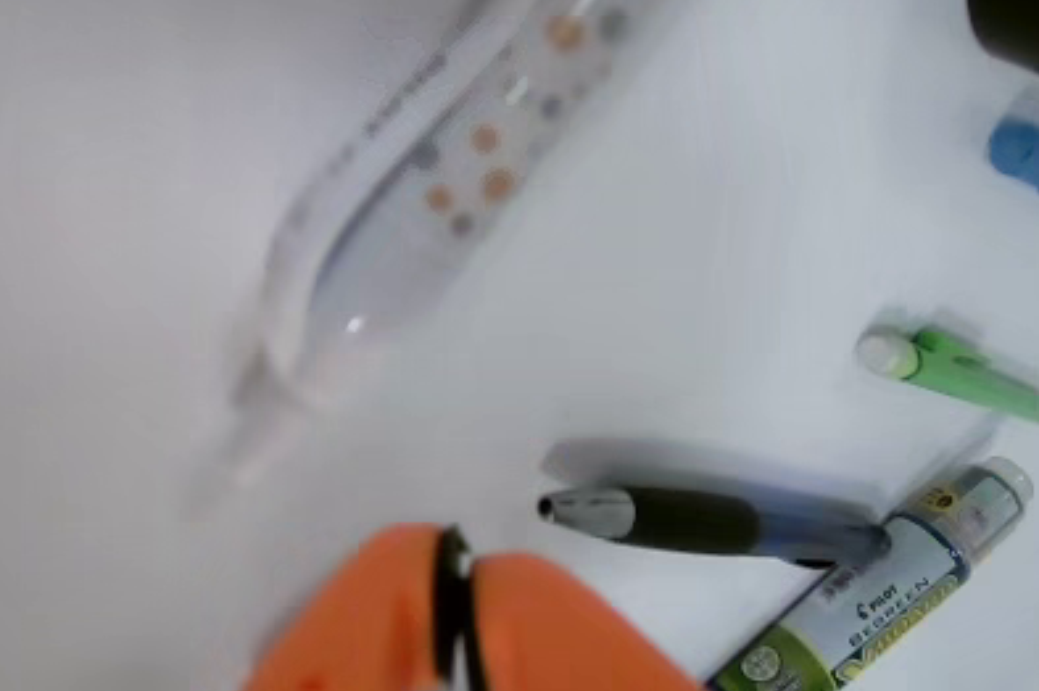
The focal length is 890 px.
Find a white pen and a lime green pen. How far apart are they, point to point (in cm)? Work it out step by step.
White pen: pixel (378, 233), depth ~ 7.7 cm
Lime green pen: pixel (934, 362), depth ~ 17.5 cm
Difference in the image plane ~ 9.0 cm
Depth difference = 17.5 - 7.7 = 9.8 cm
Total distance = sqrt(difference in the image plane**2 + depth difference**2) = sqrt(9.0**2 + 9.8**2) = 13.3 cm
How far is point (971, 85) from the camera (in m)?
0.138
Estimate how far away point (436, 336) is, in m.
0.096
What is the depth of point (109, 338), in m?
0.074
